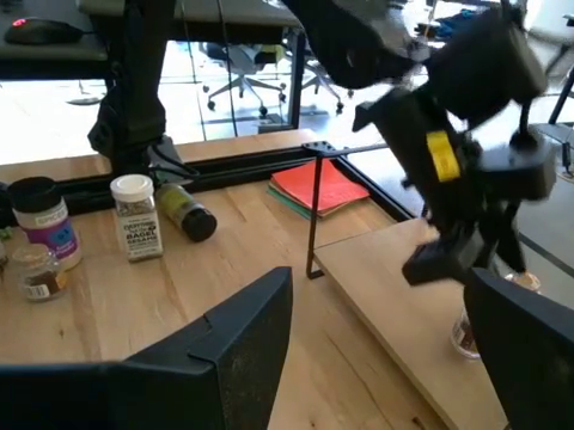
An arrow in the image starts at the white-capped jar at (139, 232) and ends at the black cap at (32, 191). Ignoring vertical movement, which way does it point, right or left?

Left.

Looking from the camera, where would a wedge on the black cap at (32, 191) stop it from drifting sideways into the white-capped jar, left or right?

Right.

